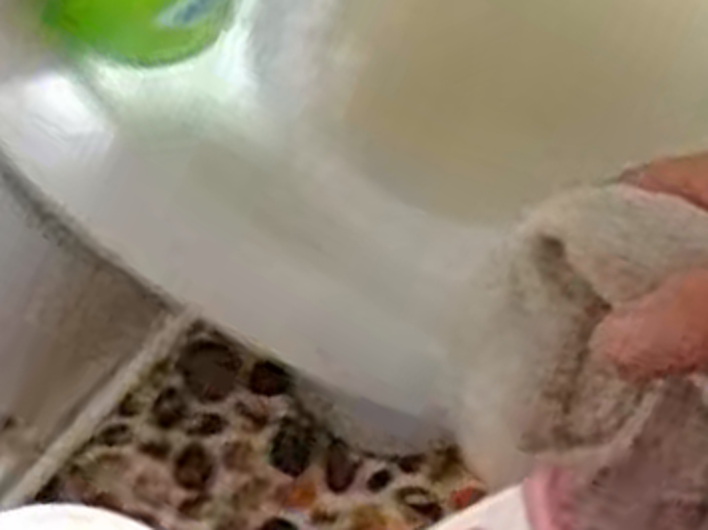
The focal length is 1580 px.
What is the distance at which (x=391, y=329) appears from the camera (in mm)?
686

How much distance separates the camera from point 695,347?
0.387 meters

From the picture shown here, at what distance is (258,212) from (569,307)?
0.969 ft

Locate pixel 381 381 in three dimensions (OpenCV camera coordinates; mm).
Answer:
(12, 50, 687)

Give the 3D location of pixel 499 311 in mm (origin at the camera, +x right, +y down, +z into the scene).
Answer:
(37, 12, 411)

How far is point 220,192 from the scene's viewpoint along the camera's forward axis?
2.216 feet

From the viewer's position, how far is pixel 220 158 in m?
0.682

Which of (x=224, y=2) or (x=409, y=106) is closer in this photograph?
(x=224, y=2)

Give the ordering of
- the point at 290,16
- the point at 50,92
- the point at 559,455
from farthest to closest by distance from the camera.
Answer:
1. the point at 290,16
2. the point at 50,92
3. the point at 559,455

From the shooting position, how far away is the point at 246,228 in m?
0.677

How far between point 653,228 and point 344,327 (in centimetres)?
29.6

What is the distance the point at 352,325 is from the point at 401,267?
4.0cm

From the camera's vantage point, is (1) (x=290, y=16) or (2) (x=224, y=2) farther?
(1) (x=290, y=16)

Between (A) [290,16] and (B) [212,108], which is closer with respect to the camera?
(B) [212,108]

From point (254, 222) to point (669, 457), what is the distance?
300mm

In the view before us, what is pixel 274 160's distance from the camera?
27.55 inches

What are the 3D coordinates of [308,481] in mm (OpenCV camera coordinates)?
(-42, 195, 1428)

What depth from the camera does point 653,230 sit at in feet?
1.314

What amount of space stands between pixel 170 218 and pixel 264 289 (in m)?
0.051

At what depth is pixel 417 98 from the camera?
909mm

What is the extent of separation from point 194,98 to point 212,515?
2.573 feet

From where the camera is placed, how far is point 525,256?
40.2 centimetres

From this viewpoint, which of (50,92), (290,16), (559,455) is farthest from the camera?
(290,16)
